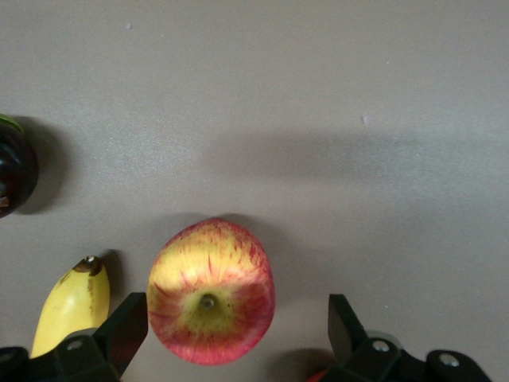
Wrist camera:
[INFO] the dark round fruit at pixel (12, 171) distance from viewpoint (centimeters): 16.6
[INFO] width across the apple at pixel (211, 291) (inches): 2.5
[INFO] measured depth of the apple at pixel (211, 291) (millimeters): 152
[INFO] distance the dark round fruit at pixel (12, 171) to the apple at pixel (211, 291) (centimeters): 12.7
